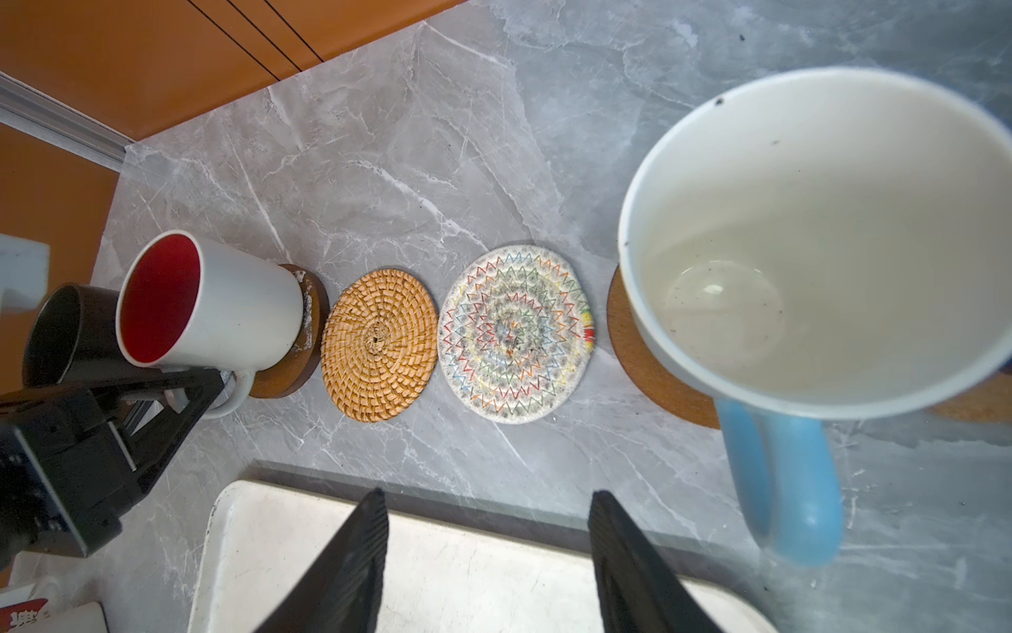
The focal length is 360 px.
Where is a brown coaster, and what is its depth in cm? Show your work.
Location: (377, 361)
Opposite edges: (379, 270), (379, 420)
Size in pixels = 420 - 270 = 150 px
Physical size ≈ 10.6 cm
Depth = focal length × physical size / size in pixels = 360 × 10.6 / 150 = 25.4 cm
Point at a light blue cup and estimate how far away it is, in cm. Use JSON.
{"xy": [817, 220], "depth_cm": 12.4}
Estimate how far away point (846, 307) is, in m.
0.124
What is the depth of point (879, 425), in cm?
15.7
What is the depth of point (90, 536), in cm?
15.7
